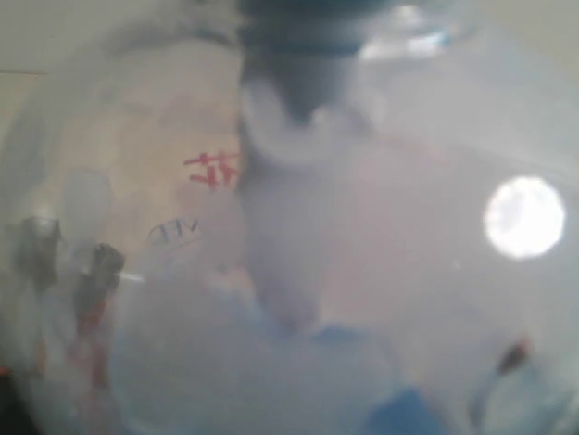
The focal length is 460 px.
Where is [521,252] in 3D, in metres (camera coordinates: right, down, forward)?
(0.148, 0.022, 0.298)

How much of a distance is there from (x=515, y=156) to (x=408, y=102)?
0.106m

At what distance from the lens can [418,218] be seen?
1.050ft

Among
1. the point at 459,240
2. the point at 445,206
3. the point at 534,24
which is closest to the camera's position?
the point at 459,240

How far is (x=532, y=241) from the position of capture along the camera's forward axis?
1.006ft

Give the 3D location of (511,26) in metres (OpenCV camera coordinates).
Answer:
(0.204, -0.175, 0.418)

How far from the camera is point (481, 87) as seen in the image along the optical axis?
1.488ft

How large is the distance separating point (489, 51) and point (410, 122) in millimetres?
108

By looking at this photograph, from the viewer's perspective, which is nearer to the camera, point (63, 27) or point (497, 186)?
point (497, 186)

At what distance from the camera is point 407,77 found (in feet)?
1.448

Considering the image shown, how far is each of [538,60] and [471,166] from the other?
0.502ft

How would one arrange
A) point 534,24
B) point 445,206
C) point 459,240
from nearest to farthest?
point 459,240, point 445,206, point 534,24

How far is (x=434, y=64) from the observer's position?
17.50 inches

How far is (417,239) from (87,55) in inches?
14.33

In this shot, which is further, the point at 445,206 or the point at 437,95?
the point at 437,95

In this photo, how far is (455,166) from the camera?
0.370m

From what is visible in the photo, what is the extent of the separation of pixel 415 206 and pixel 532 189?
9.6 centimetres

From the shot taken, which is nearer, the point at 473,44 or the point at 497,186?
the point at 497,186

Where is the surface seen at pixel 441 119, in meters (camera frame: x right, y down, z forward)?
(0.140, -0.091, 0.422)

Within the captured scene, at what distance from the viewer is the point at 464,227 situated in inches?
12.34

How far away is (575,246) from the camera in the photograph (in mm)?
304

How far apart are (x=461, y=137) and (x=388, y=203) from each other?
12.2 centimetres

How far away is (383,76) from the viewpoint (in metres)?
0.436
